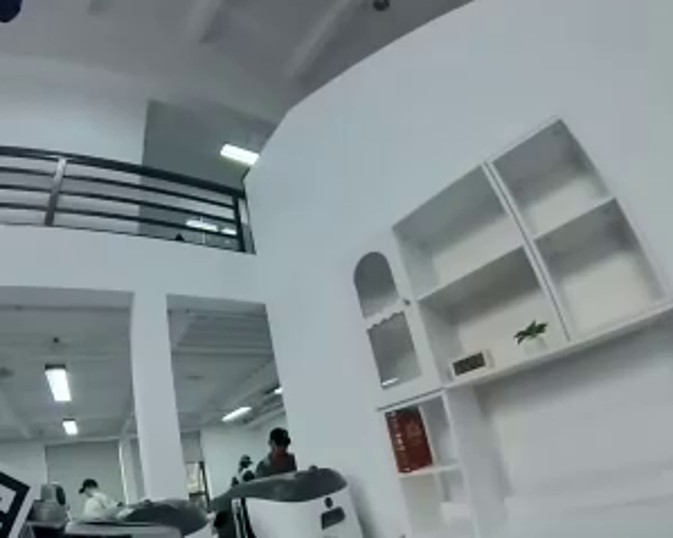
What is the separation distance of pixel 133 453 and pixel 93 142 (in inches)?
189.56

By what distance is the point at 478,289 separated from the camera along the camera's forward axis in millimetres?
1189

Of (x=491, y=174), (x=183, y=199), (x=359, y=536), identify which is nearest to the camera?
(x=491, y=174)

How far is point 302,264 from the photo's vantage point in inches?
89.63

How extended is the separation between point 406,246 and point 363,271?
0.194 metres

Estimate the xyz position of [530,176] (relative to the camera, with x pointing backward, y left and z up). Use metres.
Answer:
(-1.160, -0.674, 0.353)

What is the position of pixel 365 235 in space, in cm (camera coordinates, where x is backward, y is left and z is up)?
(-185.2, -15.4, 18.1)

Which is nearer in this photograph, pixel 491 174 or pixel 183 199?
pixel 491 174

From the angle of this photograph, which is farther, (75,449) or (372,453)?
(75,449)

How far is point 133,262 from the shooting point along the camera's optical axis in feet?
7.091

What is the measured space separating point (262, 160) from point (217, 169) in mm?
1693

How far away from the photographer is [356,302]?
1.376 metres

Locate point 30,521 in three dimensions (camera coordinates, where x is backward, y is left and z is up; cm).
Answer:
(-14.3, 22.0, -15.9)

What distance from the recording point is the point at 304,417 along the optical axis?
78.05 inches

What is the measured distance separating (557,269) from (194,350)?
348.7 centimetres

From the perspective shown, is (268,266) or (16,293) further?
(268,266)

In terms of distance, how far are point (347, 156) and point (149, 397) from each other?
6.069 ft

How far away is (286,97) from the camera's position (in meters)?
4.565

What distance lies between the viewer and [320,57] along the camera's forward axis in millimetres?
4351

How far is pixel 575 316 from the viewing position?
997 millimetres

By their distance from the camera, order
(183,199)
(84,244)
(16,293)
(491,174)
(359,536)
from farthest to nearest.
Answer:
(183,199), (84,244), (16,293), (359,536), (491,174)

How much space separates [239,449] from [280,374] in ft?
11.850

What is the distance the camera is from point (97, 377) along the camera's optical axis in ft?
10.930
